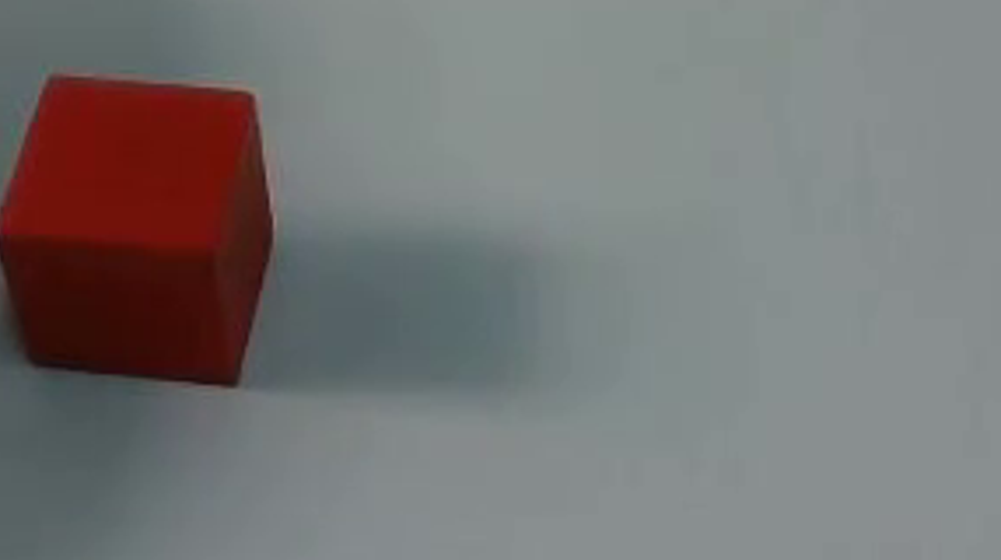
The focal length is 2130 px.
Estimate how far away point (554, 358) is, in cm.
48.3
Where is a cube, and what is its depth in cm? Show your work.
Location: (134, 232)
Endpoints: (119, 372), (149, 83)
Size in pixels = sqrt((149 - 119)**2 + (372 - 83)**2) = 291 px
Actual size ~ 6.5 cm
Distance = focal length * actual size / size in pixels = 2130 * 6.5 / 291 = 47.6 cm
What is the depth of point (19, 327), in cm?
49.9
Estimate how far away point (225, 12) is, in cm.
56.8
